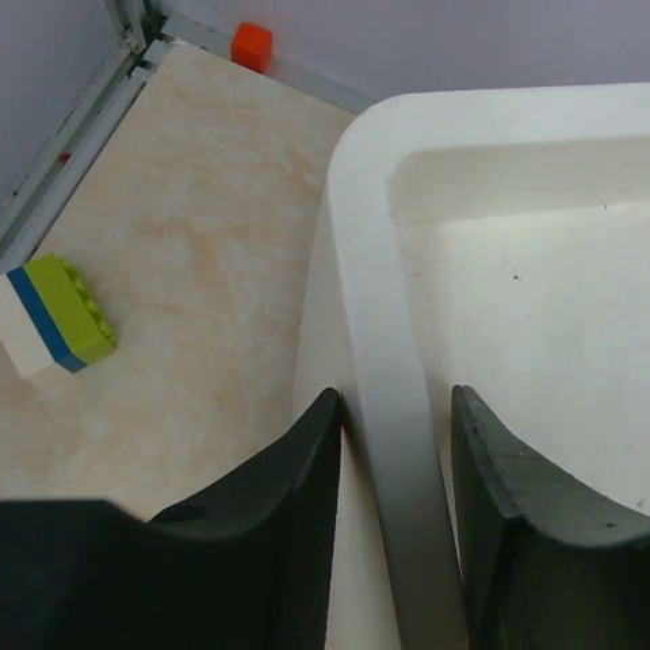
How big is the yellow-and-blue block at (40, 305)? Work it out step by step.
Real size ≈ 7.0 cm
Opposite edges: (19, 267), (77, 372)
Apparent size = √((77 - 19)² + (372 - 267)²) = 120 px
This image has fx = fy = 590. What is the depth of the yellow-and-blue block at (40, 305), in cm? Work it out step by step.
Depth = focal length · real size / apparent size = 590 · 7.0 / 120 = 34.4 cm
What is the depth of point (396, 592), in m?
0.113
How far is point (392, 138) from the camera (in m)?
0.139
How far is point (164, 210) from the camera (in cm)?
40.6
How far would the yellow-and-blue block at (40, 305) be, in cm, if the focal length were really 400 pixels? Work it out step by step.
Depth = focal length · real size / apparent size = 400 · 7.0 / 120 = 23.3 cm
